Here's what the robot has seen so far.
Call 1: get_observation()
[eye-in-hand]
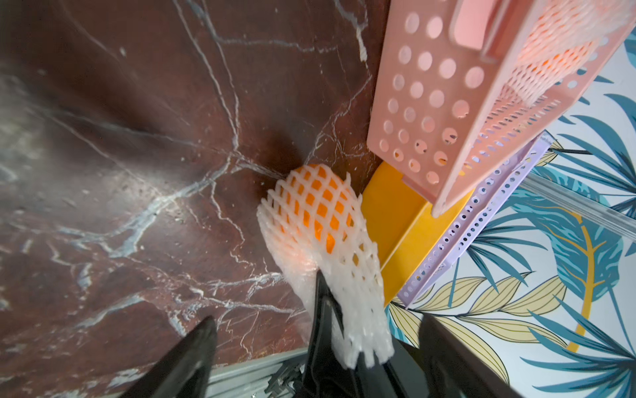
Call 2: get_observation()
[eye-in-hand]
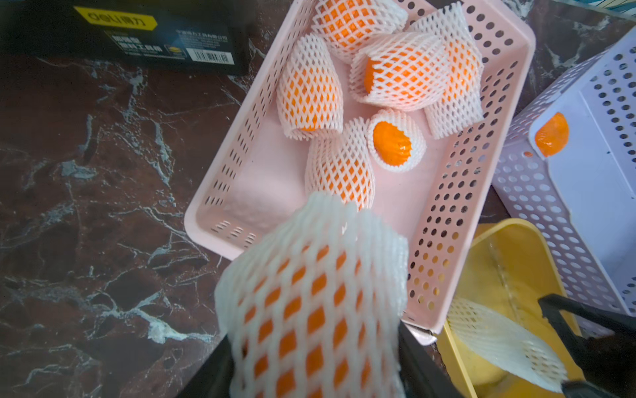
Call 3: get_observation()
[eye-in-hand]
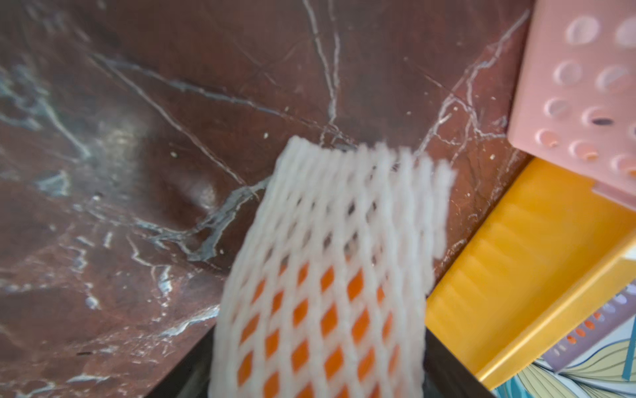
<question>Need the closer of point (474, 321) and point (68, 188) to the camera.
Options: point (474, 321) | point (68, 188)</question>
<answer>point (68, 188)</answer>
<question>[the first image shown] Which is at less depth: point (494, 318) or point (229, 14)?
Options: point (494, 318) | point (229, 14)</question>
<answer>point (229, 14)</answer>
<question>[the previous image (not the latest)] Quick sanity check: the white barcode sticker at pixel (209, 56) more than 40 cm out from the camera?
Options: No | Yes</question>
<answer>No</answer>
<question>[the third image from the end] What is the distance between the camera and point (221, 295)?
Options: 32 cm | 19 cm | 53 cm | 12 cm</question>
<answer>19 cm</answer>
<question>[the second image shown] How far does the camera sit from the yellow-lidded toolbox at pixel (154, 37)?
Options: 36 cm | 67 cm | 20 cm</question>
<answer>20 cm</answer>
